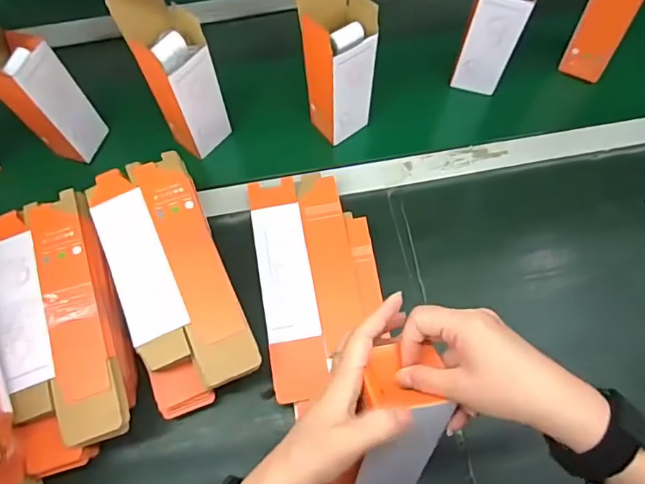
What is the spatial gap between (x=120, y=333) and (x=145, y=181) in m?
0.18

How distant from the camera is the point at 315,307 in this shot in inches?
24.35

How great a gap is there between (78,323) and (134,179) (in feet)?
0.57

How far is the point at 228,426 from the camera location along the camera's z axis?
0.60 m

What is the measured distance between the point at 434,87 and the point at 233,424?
2.073ft

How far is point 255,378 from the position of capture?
610 mm

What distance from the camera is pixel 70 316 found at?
0.55 m

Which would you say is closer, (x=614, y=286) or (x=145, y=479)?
(x=145, y=479)

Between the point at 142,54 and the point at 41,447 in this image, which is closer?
the point at 41,447

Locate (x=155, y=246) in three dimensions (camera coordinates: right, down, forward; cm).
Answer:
(-18.7, 0.5, 57.5)

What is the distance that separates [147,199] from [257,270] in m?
0.15

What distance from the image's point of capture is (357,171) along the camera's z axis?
700 millimetres

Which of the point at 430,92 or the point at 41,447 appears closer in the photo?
the point at 41,447

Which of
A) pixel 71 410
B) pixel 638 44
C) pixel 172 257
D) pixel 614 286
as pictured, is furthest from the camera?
pixel 638 44

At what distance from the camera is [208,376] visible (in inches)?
21.10

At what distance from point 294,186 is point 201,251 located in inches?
6.41

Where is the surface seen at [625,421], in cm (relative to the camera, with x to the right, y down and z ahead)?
(18.3, 10.9, 32.0)

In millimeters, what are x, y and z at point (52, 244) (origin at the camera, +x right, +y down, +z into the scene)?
(-303, 3, 577)

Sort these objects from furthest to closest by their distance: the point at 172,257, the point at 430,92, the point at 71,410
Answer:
the point at 430,92 > the point at 172,257 > the point at 71,410

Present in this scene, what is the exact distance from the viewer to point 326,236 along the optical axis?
2.142 feet

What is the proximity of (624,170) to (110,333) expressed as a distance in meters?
0.66

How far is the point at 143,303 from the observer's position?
0.55 meters

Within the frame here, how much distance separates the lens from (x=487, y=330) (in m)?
0.34
